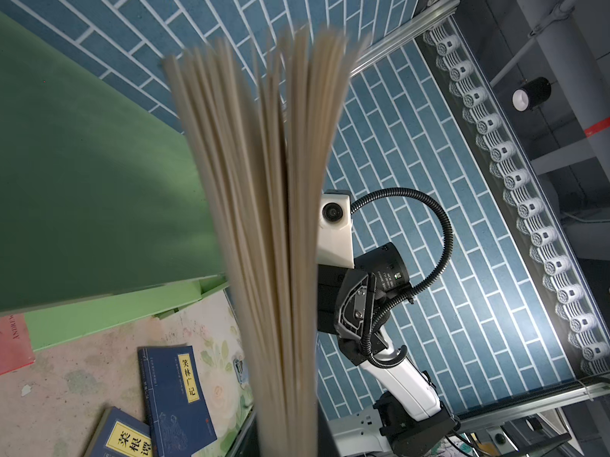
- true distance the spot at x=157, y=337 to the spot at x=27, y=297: 461 mm
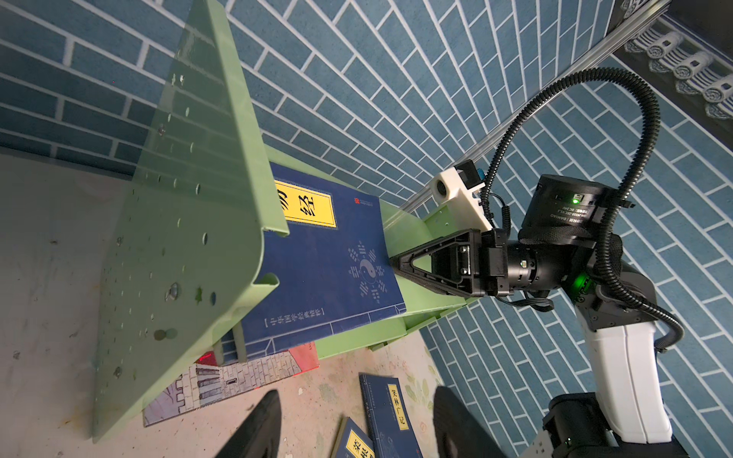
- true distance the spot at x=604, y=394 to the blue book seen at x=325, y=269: 360 mm
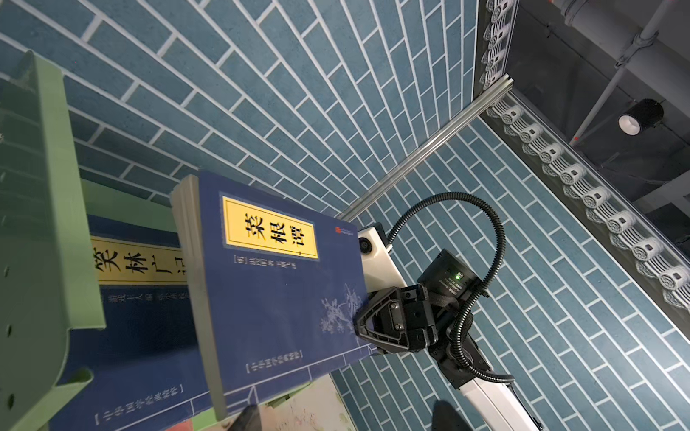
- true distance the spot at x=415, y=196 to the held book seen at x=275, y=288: 829 mm
